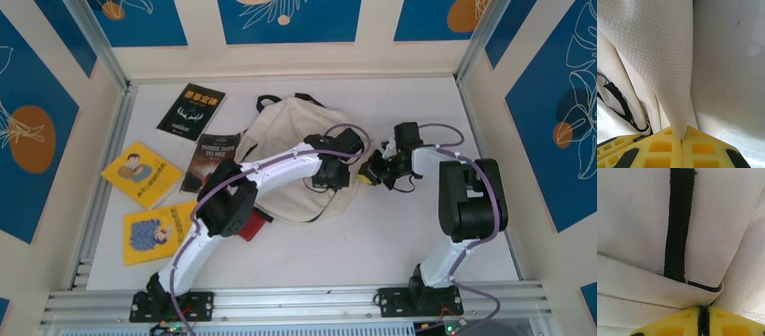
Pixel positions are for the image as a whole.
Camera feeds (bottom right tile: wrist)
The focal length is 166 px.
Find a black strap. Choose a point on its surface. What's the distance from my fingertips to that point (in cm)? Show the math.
Where the fingertips would meet: at (704, 314), depth ≈ 9.4 cm
Black strap: at (678, 219), depth ≈ 7.4 cm
Forward = object depth - fingertip depth = 7.4 - 9.4 = -2.0 cm
Right of the fingertips ≈ -1.2 cm
Down from the fingertips ≈ -5.0 cm
Distance = √(forward² + right² + down²) = √((-2.0)² + (-1.2)² + (-5.0)²) = 5.5 cm
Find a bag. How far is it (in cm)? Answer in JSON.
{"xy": [629, 228], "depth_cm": 7.1}
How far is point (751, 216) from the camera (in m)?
0.08
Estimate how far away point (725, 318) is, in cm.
7.4
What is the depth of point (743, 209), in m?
0.07
